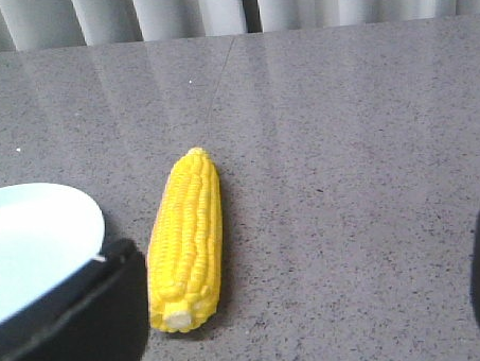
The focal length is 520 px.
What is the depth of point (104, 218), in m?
0.442
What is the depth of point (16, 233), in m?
0.432
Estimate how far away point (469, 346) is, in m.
0.312
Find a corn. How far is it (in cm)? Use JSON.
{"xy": [184, 247], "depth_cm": 34.1}
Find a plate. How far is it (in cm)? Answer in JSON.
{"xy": [34, 234], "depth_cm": 43.0}
